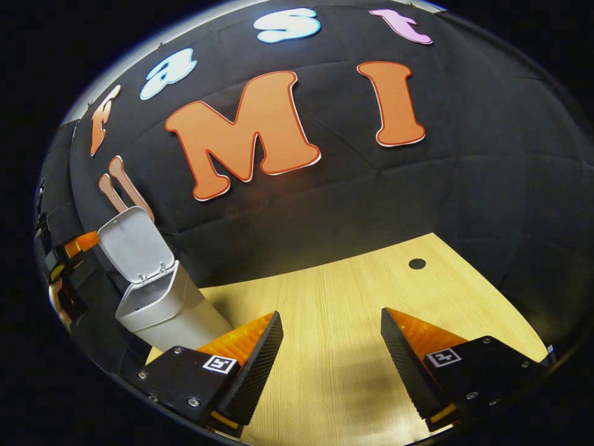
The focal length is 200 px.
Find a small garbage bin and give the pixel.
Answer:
(164, 306)

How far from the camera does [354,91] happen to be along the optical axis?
387mm

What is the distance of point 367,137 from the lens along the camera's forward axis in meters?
0.451

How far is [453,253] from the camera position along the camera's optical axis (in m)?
0.483

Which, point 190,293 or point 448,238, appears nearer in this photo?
point 190,293

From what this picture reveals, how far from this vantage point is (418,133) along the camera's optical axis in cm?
43.3

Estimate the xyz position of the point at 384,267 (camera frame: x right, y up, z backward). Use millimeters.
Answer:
(268, -158, -561)

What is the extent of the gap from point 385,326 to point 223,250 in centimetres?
59.2

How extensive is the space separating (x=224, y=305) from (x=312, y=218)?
0.466 m

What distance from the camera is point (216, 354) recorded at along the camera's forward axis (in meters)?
0.085

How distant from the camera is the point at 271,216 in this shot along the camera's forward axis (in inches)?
22.32

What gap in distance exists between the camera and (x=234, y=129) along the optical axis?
437 millimetres

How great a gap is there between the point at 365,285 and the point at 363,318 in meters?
0.128

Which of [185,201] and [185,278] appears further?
[185,201]

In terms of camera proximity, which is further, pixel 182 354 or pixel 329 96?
pixel 329 96

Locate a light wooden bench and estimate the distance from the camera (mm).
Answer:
(354, 347), 345 mm

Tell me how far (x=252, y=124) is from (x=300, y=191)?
238 millimetres

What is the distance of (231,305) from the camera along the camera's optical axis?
62.0 cm

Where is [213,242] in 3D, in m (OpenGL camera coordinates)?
(-0.273, -0.069, -0.610)
